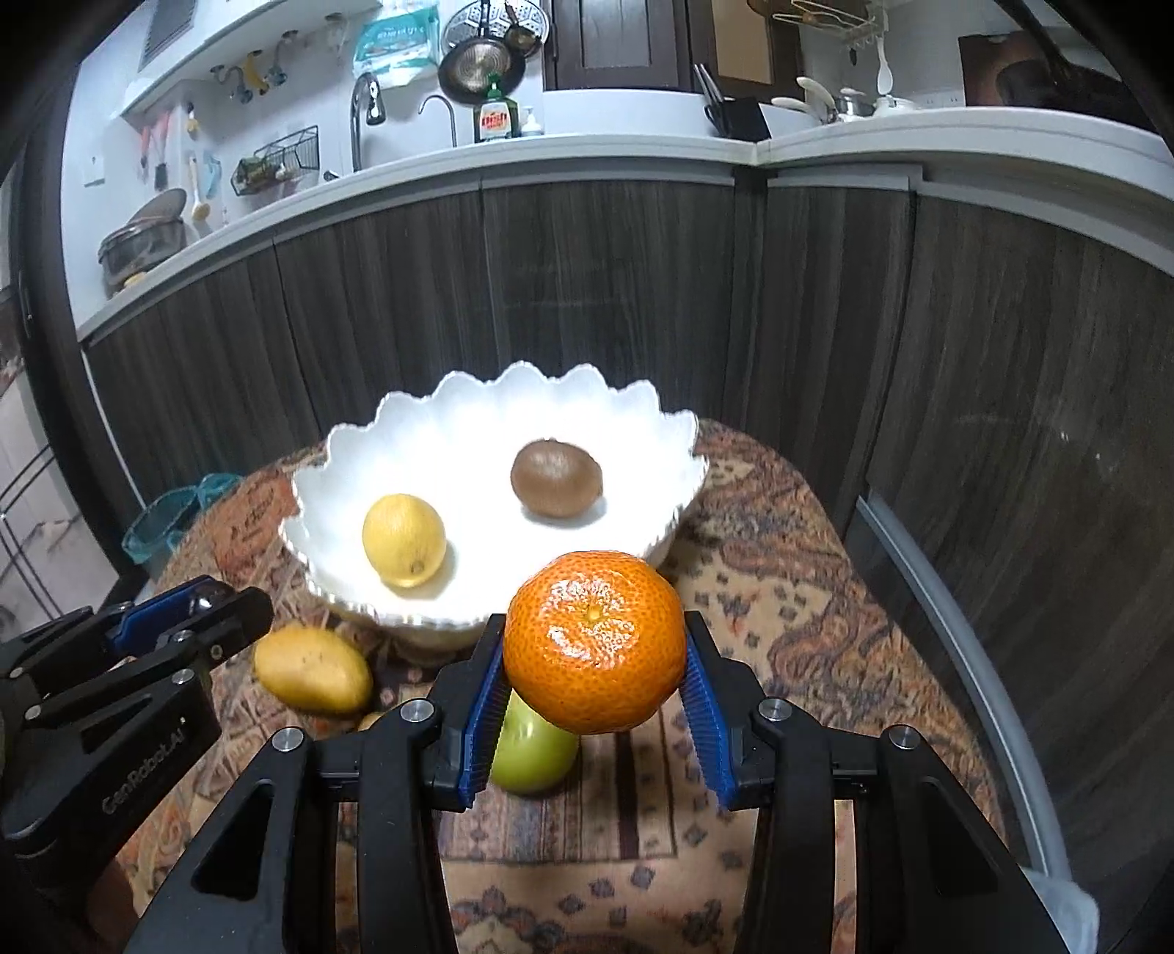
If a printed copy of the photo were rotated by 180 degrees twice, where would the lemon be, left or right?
Left.

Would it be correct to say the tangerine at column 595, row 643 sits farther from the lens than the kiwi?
No.

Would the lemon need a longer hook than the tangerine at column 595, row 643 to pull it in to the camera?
Yes.

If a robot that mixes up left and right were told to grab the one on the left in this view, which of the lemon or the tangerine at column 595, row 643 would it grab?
The tangerine.

